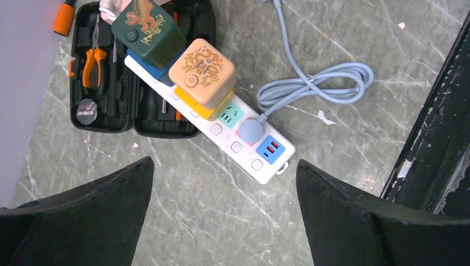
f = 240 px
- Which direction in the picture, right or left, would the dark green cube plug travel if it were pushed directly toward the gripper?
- right
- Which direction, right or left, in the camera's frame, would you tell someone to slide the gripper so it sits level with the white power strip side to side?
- right
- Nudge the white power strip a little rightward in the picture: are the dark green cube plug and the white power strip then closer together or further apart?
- further apart
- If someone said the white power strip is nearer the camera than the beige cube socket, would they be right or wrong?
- wrong
